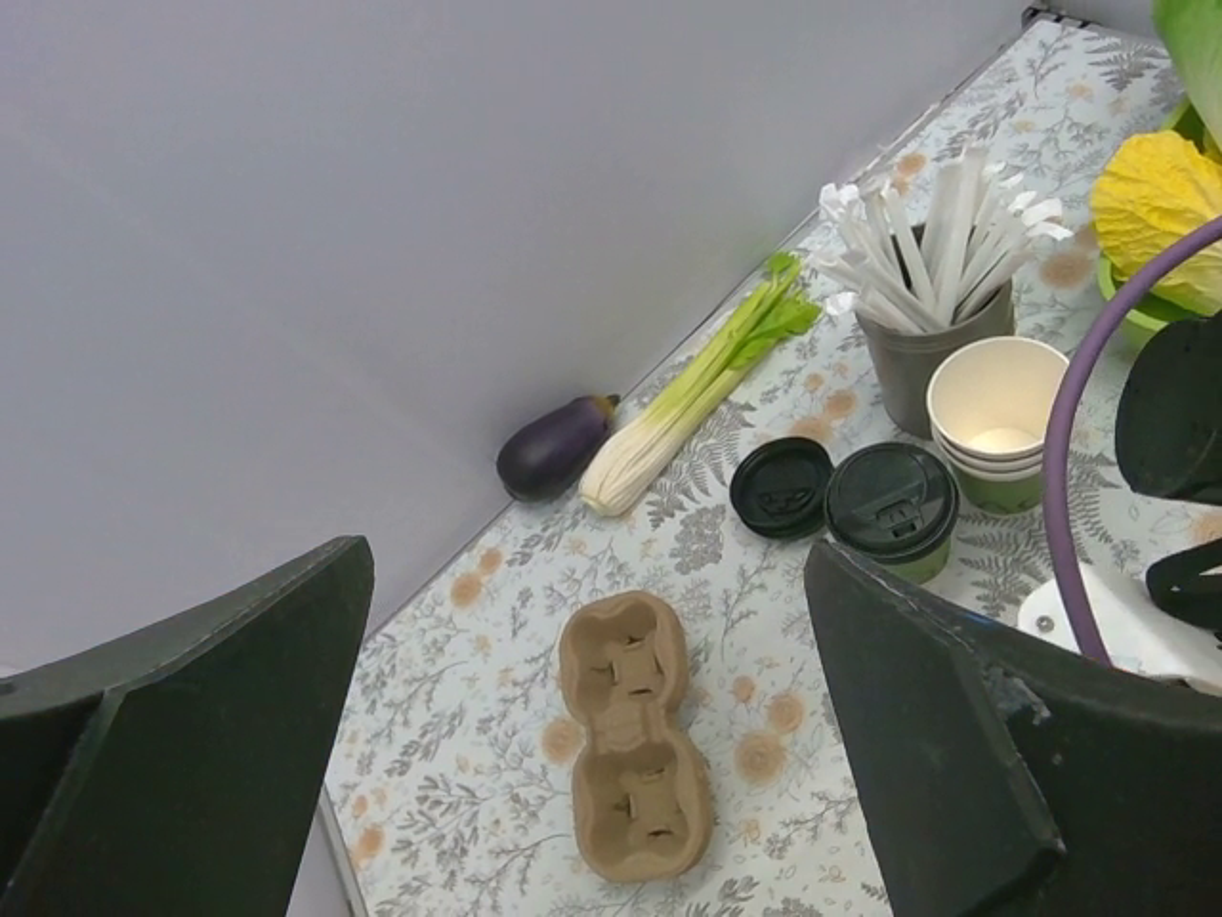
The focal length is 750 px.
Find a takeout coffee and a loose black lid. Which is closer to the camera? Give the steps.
Takeout coffee: at (892, 505), depth ≈ 51.2 cm
Loose black lid: at (781, 488), depth ≈ 65.6 cm
Comparison: 51.2 < 65.6
Answer: takeout coffee
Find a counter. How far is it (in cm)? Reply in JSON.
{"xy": [461, 747], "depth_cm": 71.9}
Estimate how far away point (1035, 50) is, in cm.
77.5
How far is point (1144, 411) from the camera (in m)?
0.246
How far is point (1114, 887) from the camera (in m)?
0.066
